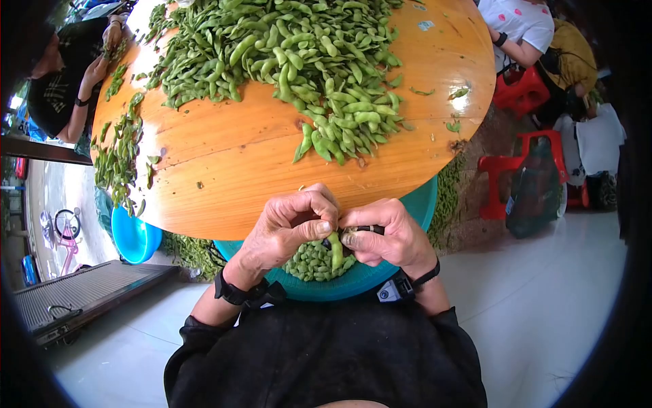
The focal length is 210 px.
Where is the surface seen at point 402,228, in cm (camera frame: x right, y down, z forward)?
(9.4, 3.8, 20.9)

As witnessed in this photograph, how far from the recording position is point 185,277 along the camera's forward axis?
103.9 centimetres

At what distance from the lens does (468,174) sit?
41.23 inches

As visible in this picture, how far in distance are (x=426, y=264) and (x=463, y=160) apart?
3.807 ft

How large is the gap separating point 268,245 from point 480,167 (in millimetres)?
1399

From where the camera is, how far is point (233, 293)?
0.245 meters

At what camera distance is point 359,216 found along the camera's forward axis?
0.216 metres

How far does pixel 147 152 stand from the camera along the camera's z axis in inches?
11.39

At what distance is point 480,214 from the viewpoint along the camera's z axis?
41.49 inches

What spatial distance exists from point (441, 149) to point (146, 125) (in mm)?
530

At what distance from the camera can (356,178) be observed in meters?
0.283

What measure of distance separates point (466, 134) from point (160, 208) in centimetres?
53.9

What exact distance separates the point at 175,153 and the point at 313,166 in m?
0.233

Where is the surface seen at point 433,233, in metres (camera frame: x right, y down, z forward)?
(0.685, 0.237, 1.046)

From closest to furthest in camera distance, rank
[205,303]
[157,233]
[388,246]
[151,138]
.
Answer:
[388,246] < [205,303] < [151,138] < [157,233]

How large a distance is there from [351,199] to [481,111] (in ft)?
1.002

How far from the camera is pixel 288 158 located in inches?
11.23

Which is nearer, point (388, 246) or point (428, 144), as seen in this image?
point (388, 246)

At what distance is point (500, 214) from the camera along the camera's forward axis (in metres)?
0.975

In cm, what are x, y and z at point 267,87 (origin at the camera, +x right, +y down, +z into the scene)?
(-7.2, -16.0, 28.4)

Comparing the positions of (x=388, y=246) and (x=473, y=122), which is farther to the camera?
(x=473, y=122)

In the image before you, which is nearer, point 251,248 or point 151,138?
point 251,248

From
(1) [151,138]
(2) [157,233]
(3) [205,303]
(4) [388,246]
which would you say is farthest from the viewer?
(2) [157,233]
